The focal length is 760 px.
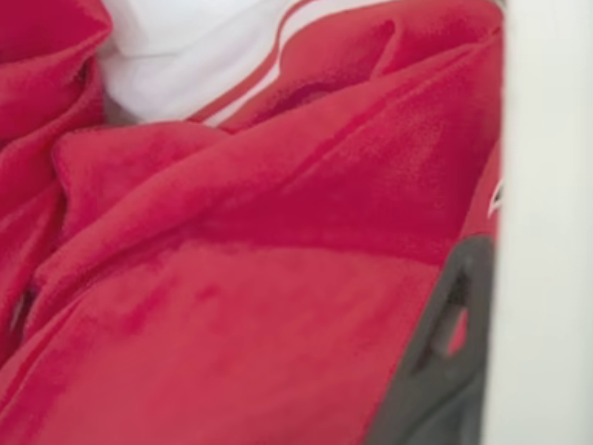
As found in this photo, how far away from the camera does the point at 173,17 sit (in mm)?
221

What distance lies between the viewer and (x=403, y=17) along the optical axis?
0.558 feet

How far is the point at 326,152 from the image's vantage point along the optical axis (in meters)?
0.172

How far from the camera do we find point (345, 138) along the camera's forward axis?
17.1 cm

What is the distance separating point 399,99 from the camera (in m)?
0.166

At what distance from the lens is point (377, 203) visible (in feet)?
0.574

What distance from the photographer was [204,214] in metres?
0.187

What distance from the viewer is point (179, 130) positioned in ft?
0.663

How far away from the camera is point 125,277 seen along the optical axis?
0.194 metres
